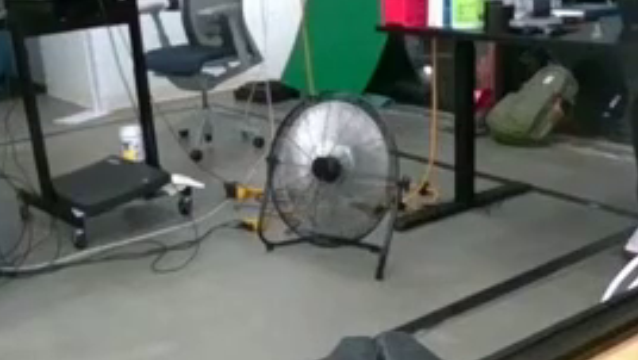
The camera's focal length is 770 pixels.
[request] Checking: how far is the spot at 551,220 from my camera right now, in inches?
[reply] approximately 119.1 inches
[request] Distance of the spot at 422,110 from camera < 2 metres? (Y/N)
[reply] N
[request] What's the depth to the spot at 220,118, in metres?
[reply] approximately 4.815 metres
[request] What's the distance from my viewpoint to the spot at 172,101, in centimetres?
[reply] approximately 498.3 centimetres
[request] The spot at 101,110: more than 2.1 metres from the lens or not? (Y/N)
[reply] Y
